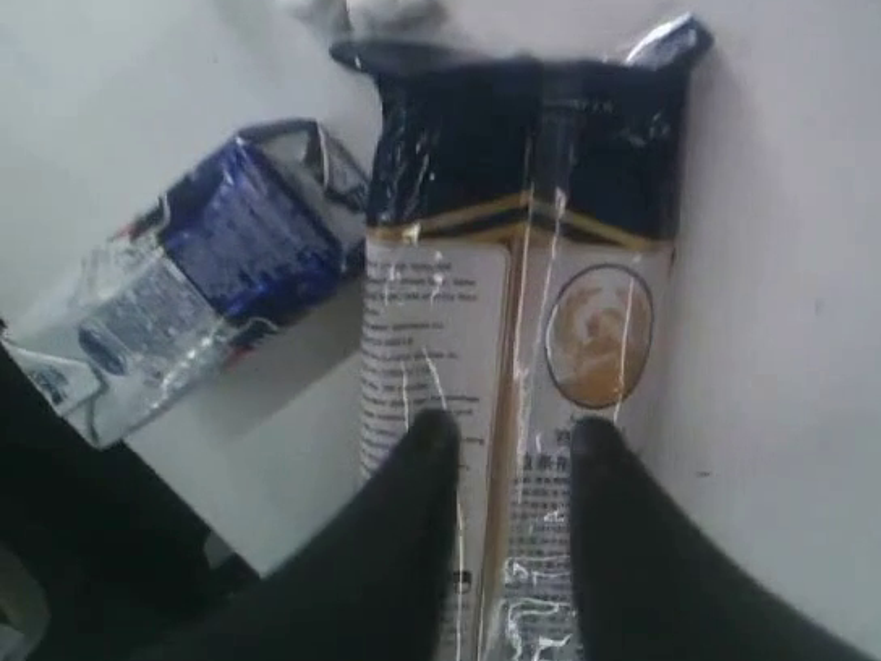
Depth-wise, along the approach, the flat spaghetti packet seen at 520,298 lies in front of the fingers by 0.09 m.
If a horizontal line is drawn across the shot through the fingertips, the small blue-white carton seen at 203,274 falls above it.
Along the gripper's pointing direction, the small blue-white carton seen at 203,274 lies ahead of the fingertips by 0.08 m.
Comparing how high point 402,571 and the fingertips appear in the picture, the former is lower.
